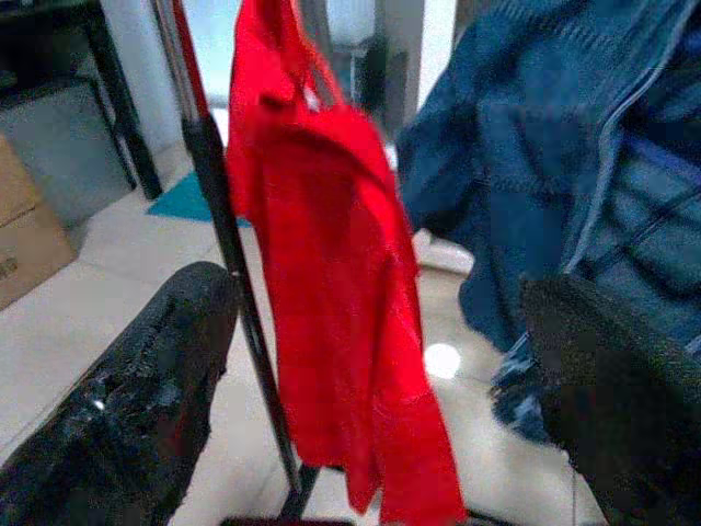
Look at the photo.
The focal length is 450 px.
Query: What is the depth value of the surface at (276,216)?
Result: 36.4 centimeters or so.
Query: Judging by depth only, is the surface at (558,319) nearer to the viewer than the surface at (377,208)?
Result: yes
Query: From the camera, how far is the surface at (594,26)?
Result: Around 23.6 centimeters.
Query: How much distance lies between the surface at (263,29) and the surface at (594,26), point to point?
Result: The distance is about 19.5 centimeters.
